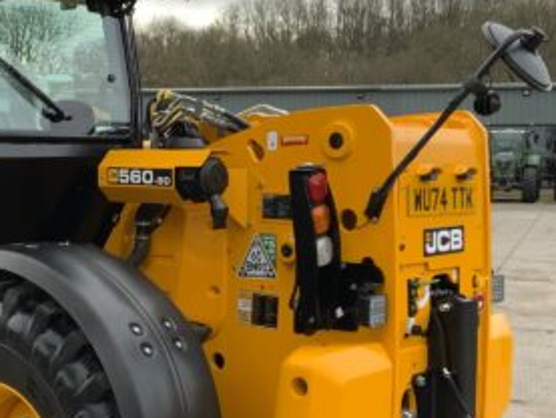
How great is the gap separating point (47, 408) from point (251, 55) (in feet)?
166

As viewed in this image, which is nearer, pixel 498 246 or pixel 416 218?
pixel 416 218

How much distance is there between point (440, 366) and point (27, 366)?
4.14 feet

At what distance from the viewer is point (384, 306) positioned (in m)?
2.99

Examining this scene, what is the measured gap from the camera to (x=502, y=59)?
113 inches

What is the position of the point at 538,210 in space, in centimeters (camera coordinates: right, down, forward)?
(661, 6, 2722)

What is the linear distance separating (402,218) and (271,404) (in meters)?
0.69

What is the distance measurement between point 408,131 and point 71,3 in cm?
134

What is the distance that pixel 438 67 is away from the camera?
5245 cm

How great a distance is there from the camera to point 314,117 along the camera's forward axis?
3103 millimetres

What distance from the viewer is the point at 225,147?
10.7 ft

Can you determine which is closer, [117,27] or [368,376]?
[368,376]

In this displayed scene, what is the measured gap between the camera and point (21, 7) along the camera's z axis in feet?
11.3

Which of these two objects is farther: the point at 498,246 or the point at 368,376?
the point at 498,246

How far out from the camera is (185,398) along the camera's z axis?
111 inches

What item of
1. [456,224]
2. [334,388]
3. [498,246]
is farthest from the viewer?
[498,246]

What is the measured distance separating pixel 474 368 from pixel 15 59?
5.95ft

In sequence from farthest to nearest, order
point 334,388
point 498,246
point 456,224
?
1. point 498,246
2. point 456,224
3. point 334,388

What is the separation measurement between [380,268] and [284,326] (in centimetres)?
35

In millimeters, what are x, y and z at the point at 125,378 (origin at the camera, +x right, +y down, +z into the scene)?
(-411, 458, 2714)

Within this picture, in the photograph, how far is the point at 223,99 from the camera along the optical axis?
3696 centimetres

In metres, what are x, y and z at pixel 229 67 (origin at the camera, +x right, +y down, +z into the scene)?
(-2.42, -6.99, 51.05)

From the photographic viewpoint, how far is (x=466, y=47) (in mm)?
54251
